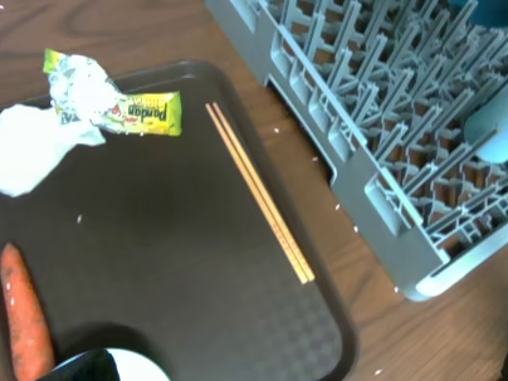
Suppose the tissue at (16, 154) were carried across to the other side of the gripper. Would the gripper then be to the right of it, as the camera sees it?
no

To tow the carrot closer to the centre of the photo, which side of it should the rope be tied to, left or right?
right

